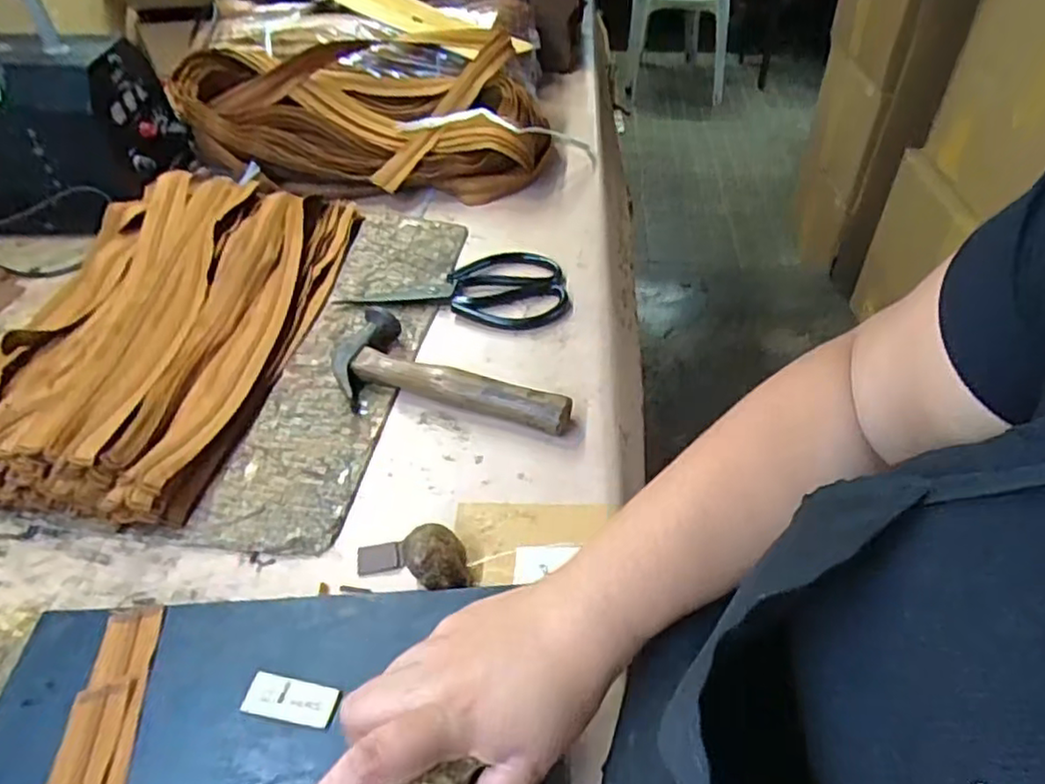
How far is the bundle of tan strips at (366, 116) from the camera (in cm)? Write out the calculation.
Endpoints: (191, 135), (541, 113)
Real span ≈ 39.9 cm
Span in pixels = √((541 − 191)² + (135 − 113)²) = 351 px
Focal length ≈ 660 px
Depth = focal length × real span ÷ span in pixels = 660 × 39.9 ÷ 351 = 75.0 cm
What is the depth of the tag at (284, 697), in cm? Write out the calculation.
Endpoints: (246, 691), (335, 712)
Real span ≈ 5.0 cm
Span in pixels = √((335 − 246)² + (712 − 691)²) = 91 px
Depth = focal length × real span ÷ span in pixels = 660 × 5.0 ÷ 91 = 36.3 cm
